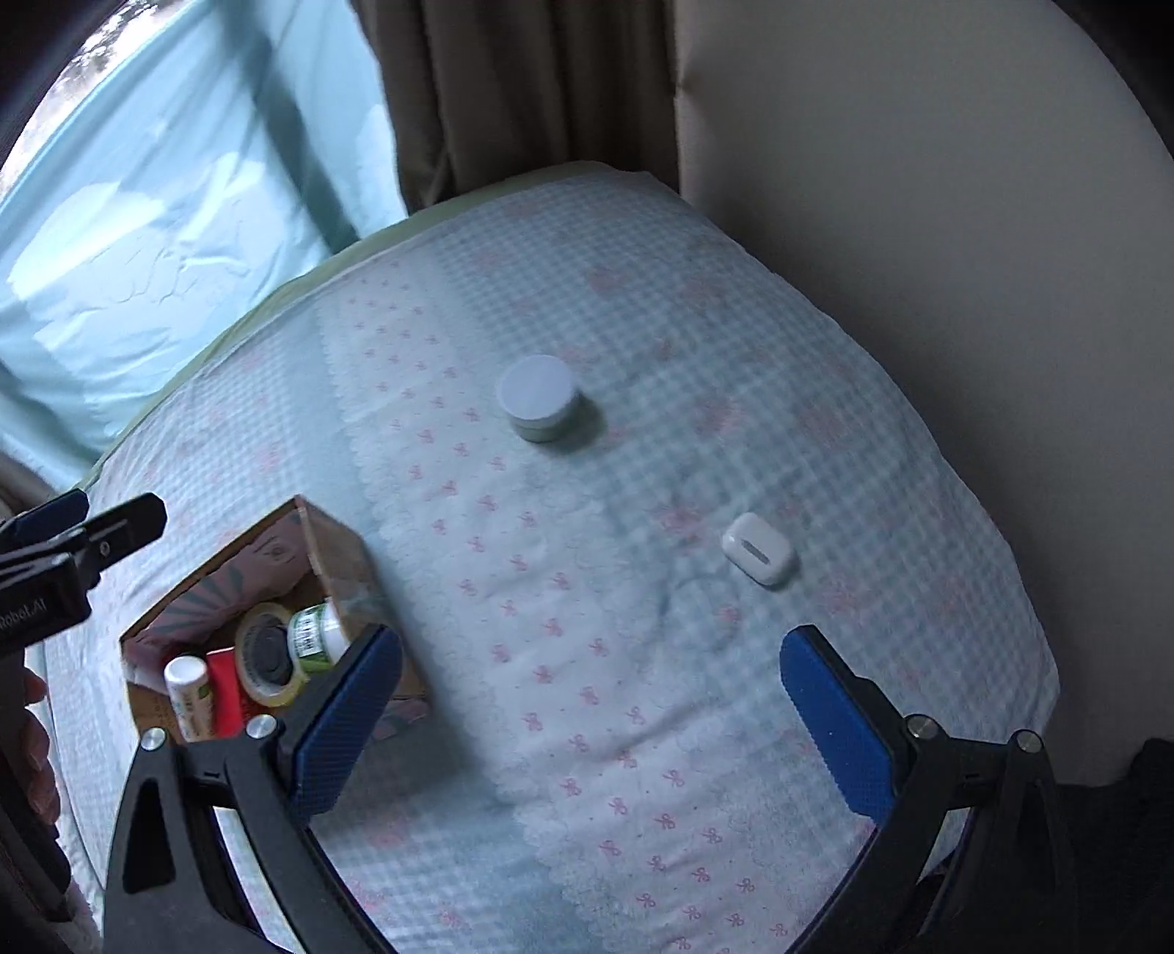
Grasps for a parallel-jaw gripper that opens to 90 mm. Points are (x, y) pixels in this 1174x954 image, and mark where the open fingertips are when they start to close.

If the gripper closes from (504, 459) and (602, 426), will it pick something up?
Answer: No

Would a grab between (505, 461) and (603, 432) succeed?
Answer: No

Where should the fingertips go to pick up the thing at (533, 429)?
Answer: [[495, 418], [588, 389]]

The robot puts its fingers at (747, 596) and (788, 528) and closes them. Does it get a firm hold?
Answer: Yes

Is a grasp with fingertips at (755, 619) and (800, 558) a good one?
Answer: No

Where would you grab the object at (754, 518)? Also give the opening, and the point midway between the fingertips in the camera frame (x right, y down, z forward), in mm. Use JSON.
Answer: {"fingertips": [[734, 581], [779, 524]], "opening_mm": 64, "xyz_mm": [137, 40, 345]}

